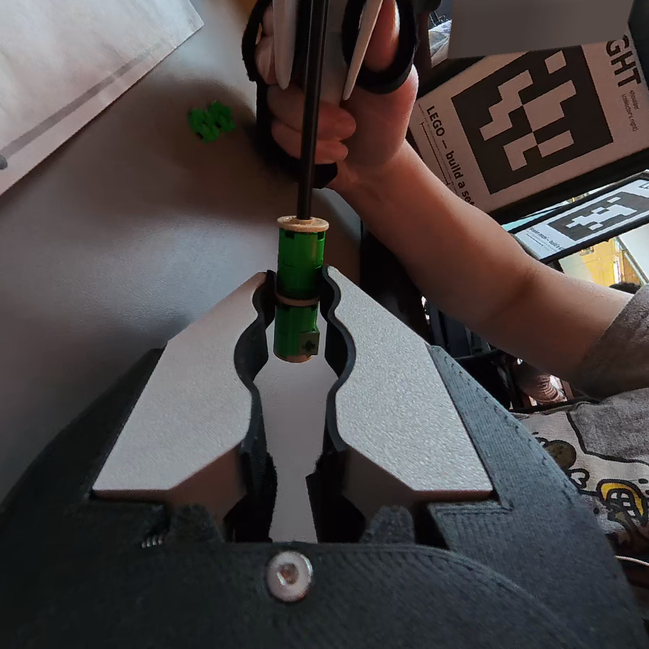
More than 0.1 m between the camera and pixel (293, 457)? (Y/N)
Y
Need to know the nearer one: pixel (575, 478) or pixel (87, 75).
pixel (87, 75)
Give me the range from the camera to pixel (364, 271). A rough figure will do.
roughly 0.32 m
